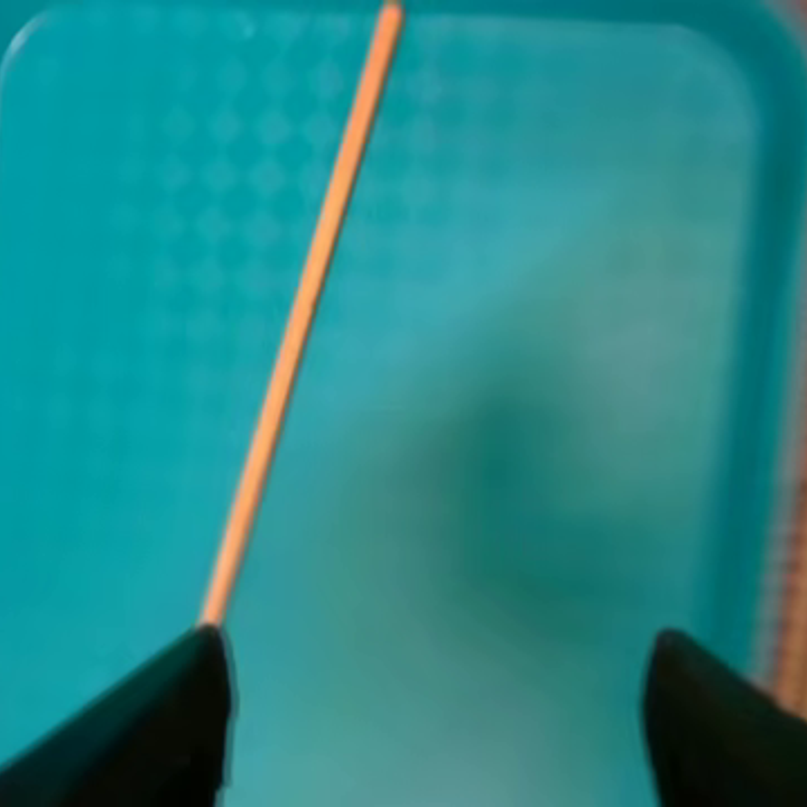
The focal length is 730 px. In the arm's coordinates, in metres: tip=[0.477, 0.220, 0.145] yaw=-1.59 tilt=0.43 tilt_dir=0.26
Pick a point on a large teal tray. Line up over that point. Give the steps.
Large teal tray: pixel (523, 514)
Going straight down, the gripper lands at: (492, 499)
Offset right in the image: about 0.010 m
Offset up in the image: about -0.005 m
Image right, in the arm's axes = (cos(yaw), sin(yaw)) = (cos(-1.59), sin(-1.59)) = (-0.019, -1.000)
Image up, in the arm's axes = (-sin(yaw), cos(yaw)) = (1.000, -0.019)
Move = offset right * image right + offset up * image up = 0.010 * (-0.019, -1.000) + (-0.005) * (1.000, -0.019) = (-0.005, -0.010) m
Target = tip + move = (0.477, 0.220) + (-0.005, -0.010) = (0.472, 0.210) m
Length of the move = sqrt((-0.005)^2 + (-0.010)^2) = 0.011 m
Lined up before moving (within 0.02 m)? 0.011 < 0.02, so yes
